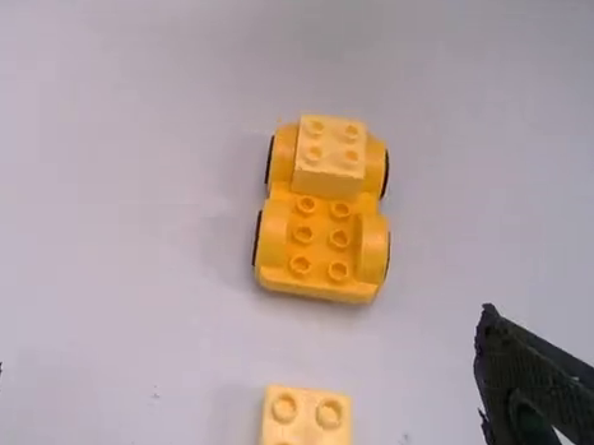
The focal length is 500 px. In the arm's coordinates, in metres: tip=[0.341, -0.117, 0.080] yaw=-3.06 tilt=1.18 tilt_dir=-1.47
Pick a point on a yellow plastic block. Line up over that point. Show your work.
Yellow plastic block: pixel (306, 421)
Going straight down, the gripper lands: below the picture
Offset right in the picture ≈ 0.020 m
Offset up in the picture ≈ 0.012 m
Picture right, in the arm's axes = (cos(yaw), sin(yaw)) = (cos(-3.06), sin(-3.06)) = (-0.997, -0.082)
Picture up, in the arm's axes = (-sin(yaw), cos(yaw)) = (0.082, -0.997)
Move = offset right × picture right + offset up × picture up = 0.020 × (-0.997, -0.082) + 0.012 × (0.082, -0.997) = (-0.019, -0.014) m
Goal = tip + move = (0.341, -0.117) + (-0.019, -0.014) = (0.322, -0.131) m
Length of the move = √((-0.019)² + (-0.014)²) = 0.024 m
Lined up before moving (within 0.02 m)? 0.024 ≥ 0.02, so no
